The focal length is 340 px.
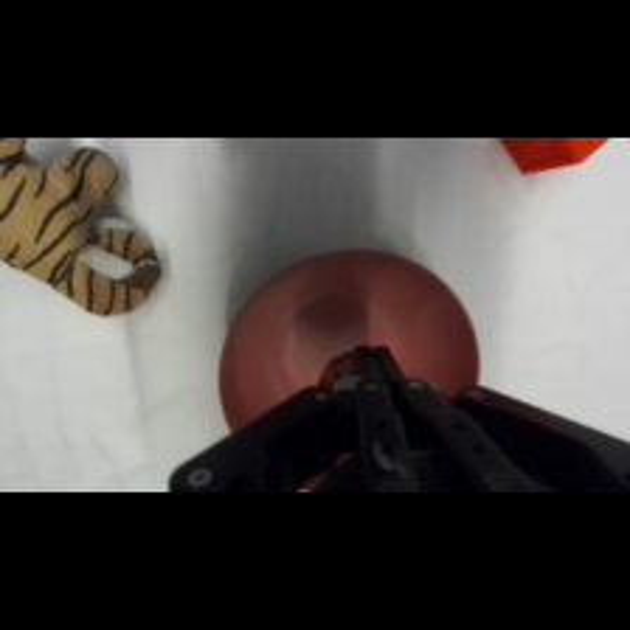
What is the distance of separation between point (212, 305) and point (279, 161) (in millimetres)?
119

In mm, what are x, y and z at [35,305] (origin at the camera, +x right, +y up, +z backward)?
(-208, 10, -252)

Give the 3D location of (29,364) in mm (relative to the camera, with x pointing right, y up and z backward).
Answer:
(-220, -35, -261)

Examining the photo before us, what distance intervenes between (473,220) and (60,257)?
0.945ft

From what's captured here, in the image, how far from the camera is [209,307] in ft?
0.87

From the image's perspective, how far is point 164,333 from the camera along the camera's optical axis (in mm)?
266

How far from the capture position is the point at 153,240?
251mm

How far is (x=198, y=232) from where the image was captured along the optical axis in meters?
0.25

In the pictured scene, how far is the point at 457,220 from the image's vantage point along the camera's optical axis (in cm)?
27.1

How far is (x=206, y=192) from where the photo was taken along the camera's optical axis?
248 millimetres

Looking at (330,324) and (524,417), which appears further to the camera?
(330,324)

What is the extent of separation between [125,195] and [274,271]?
0.386ft

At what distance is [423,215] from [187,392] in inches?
9.34

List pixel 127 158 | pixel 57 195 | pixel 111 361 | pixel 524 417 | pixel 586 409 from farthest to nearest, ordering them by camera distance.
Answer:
pixel 586 409 > pixel 111 361 > pixel 127 158 > pixel 57 195 > pixel 524 417

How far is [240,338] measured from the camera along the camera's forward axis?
22.8 cm

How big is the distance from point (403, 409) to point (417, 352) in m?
0.17

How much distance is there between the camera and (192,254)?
0.26m

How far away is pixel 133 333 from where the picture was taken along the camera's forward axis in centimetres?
26.4

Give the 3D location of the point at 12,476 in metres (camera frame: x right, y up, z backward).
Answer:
(-0.249, -0.129, -0.278)

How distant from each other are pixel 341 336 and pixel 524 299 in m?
0.16

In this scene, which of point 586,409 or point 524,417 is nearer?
point 524,417

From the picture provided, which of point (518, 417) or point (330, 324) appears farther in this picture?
point (330, 324)

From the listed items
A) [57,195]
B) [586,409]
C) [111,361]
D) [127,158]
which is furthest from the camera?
[586,409]
